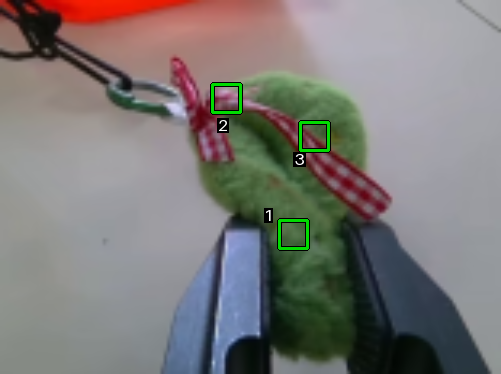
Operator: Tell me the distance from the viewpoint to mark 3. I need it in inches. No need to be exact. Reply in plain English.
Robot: Roughly 3 in.
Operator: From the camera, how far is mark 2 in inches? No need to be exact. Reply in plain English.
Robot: It's 4 in away.
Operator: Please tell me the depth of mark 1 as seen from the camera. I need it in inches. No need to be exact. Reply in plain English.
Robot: 3 in from the camera.
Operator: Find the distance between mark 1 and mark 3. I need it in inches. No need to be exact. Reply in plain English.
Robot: About 1 in apart.
